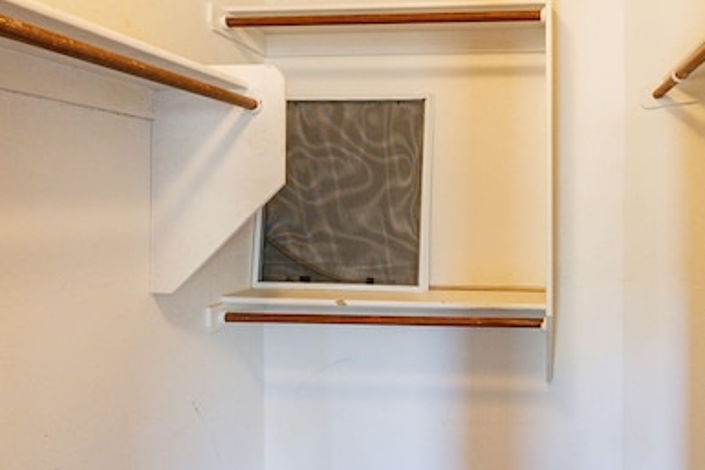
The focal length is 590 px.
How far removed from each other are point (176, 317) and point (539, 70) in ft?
4.74

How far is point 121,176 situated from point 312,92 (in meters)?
0.94

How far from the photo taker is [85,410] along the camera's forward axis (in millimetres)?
1373

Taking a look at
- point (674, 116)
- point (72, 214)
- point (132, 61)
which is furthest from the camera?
point (674, 116)

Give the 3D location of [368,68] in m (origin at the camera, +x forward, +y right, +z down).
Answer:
(2.18, 0.07, -0.62)

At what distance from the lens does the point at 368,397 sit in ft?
7.29

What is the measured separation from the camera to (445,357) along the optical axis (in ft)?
7.05

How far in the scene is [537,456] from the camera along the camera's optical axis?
2.08m

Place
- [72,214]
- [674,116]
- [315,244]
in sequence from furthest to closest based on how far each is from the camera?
1. [315,244]
2. [674,116]
3. [72,214]

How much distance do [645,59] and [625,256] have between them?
26.6 inches

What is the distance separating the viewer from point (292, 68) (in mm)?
2254

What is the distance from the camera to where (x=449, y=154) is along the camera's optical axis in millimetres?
2129

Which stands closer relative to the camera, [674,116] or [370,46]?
[674,116]

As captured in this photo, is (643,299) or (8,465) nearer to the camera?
(8,465)

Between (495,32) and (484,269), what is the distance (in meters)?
0.84

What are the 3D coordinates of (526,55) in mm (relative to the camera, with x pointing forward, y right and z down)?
(2044, 621, -638)

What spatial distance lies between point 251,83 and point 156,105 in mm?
248

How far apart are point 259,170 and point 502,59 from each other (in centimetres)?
102

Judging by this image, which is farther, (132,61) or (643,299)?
(643,299)

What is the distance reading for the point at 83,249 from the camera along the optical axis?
1361 millimetres

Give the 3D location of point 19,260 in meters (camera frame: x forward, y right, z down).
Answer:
(1.20, -0.63, 0.05)

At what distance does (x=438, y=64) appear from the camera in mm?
2120

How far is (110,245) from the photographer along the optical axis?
1442mm
